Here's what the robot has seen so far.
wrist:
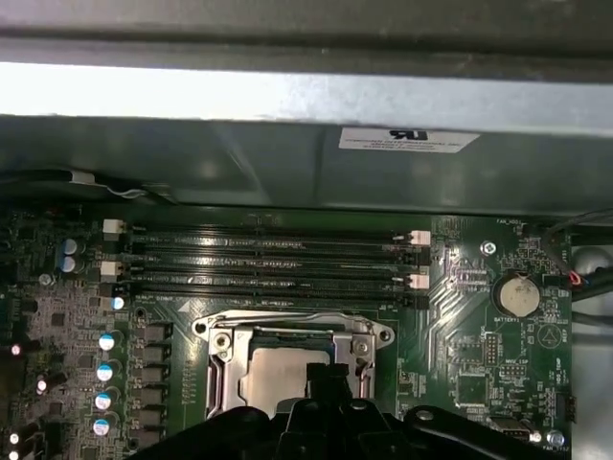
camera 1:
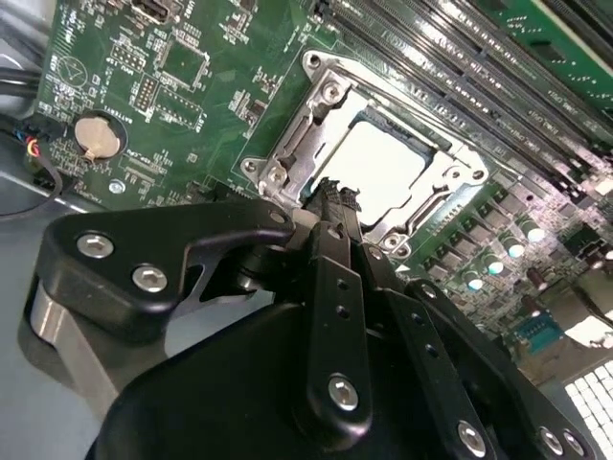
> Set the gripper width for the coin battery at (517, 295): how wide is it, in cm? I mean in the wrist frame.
2.4 centimetres
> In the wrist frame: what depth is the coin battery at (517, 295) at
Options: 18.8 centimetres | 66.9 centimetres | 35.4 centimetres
18.8 centimetres
